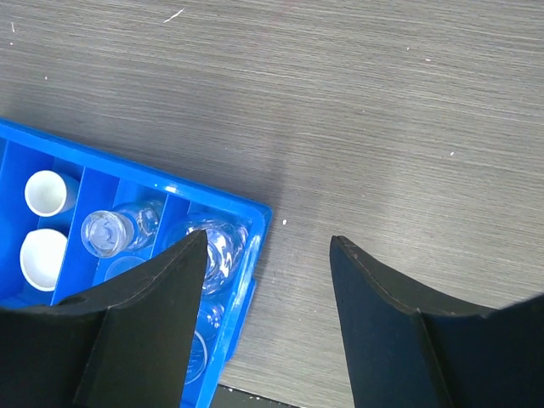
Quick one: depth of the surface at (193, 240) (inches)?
Its depth is about 5.2 inches.
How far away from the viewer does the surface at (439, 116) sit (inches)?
I'd say 12.3 inches.
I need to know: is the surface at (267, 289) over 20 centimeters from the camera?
Yes
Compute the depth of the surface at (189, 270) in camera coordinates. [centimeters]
12.2 centimeters from the camera.
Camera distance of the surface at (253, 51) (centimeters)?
Approximately 33.1 centimeters.
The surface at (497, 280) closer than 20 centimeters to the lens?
No
